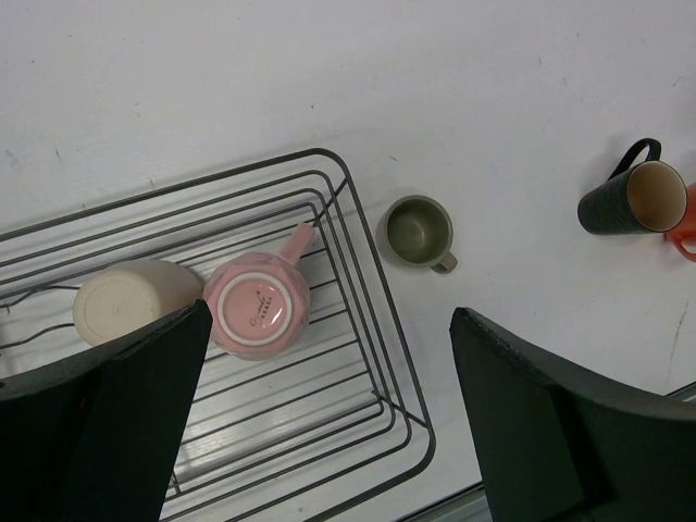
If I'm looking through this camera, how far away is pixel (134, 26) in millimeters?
410 mm
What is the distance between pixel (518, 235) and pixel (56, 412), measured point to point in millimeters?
454 mm
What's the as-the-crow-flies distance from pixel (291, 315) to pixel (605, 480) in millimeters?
228 mm
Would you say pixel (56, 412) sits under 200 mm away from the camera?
yes
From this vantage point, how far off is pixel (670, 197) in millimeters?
411 mm
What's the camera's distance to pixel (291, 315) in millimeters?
279 mm
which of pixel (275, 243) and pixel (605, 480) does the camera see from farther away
pixel (275, 243)
